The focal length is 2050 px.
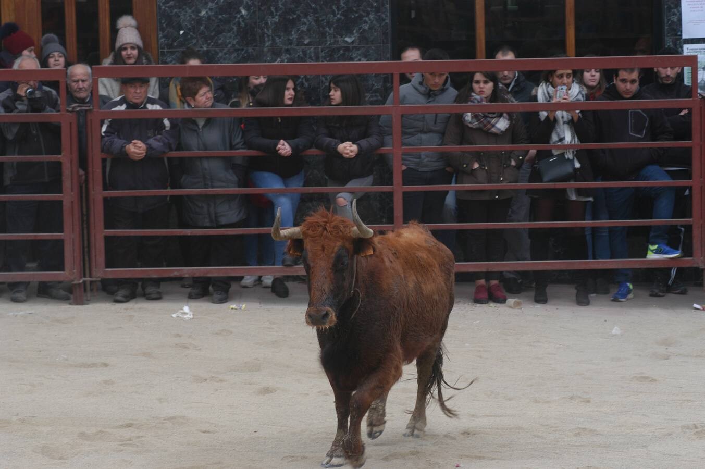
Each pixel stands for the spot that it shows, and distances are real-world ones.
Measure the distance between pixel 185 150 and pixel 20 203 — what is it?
63.4 inches

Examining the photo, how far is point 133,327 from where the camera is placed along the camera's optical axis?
1742 centimetres

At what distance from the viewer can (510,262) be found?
19.2 meters

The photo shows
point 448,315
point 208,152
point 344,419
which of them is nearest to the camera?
point 344,419

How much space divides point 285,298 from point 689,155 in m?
4.10

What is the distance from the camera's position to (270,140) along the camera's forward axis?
1881 centimetres

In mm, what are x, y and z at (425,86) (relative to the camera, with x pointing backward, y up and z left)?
(-19437, 1404, -696)

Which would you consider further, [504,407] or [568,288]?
[568,288]

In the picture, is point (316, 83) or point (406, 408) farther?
point (316, 83)

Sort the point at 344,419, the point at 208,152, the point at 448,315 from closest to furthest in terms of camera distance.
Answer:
1. the point at 344,419
2. the point at 448,315
3. the point at 208,152

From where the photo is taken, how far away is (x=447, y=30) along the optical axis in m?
21.5

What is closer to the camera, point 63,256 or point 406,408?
point 406,408

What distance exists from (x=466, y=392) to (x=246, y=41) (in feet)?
24.8

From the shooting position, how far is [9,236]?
61.3 feet

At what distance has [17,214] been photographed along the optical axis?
19.0 metres

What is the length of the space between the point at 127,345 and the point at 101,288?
3873 mm

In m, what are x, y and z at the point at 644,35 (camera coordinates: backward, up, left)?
(-21.52, 2.09, -3.06)

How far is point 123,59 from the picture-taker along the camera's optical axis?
64.7ft

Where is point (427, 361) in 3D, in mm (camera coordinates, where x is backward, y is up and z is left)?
(-12883, -800, -471)

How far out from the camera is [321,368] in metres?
15.7

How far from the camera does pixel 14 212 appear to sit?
19047mm

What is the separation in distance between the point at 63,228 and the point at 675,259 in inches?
226

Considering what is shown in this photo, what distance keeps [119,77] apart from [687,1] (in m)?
6.10
